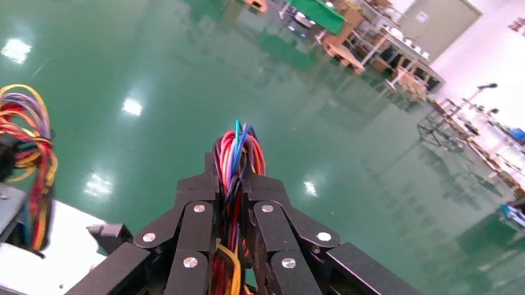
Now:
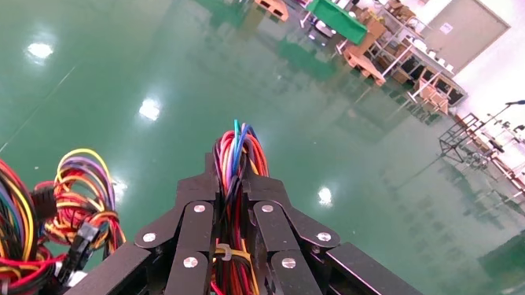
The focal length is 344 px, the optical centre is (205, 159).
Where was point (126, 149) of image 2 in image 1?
[105, 139]
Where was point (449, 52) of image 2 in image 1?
[426, 40]
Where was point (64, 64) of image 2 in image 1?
[41, 58]
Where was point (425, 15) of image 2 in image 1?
[401, 4]
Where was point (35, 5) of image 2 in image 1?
[10, 0]
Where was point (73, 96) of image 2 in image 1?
[50, 89]
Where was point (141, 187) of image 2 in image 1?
[121, 176]
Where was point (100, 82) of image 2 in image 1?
[78, 75]
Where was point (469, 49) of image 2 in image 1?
[445, 38]
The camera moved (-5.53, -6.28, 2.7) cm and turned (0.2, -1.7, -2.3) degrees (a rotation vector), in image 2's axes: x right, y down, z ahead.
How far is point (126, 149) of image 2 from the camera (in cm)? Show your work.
Same point in image 1: (105, 139)
Lens distortion: small
With the camera's turn undone = (105, 139) rotated by (-0.2, 1.7, 2.3) degrees = (117, 137)
Disparity in y = 137 − 149 = -12 px
Pixels from centre = 137 − 159 = -22 px
Depth = (focal length × move down − pixels from centre × move ahead) / disparity = (344 × (-6.28) − (-22) × 2.7) / (-12) = (-2160.32 − (-59.4)) / (-12) = -2100.92 / (-12) = 175.1 cm
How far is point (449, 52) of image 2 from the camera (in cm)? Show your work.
Same point in image 1: (426, 40)
Lens distortion: small
With the camera's turn undone = (426, 40) rotated by (-0.2, 1.7, 2.3) degrees = (445, 48)
Disparity in x = 445 − 449 = -4 px, too small to triangulate
Depth by eye ≈ 581.8 cm
